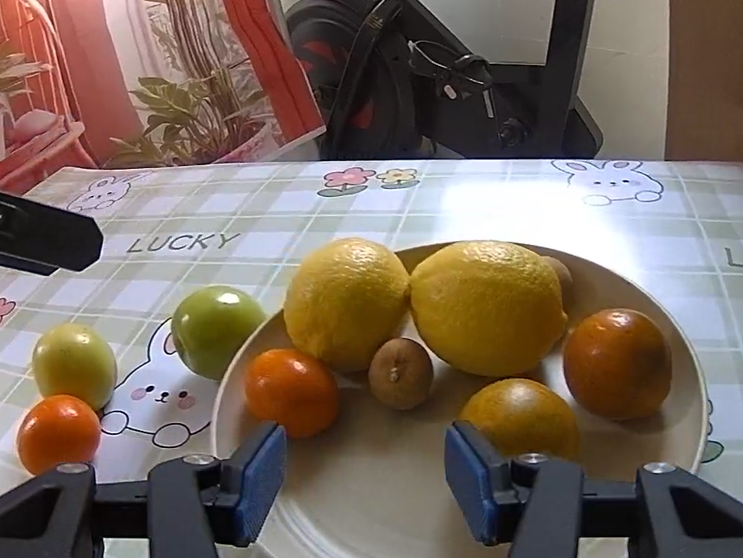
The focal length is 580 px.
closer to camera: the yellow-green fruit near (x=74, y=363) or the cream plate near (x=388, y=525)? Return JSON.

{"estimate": "cream plate"}

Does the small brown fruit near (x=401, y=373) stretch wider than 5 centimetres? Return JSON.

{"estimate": false}

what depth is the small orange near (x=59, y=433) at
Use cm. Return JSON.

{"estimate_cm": 22.1}

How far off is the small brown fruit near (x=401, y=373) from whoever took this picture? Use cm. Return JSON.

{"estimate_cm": 22.0}

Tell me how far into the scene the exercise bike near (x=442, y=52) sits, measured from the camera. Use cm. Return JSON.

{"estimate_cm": 86.2}

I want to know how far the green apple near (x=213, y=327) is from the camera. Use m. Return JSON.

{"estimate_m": 0.253}

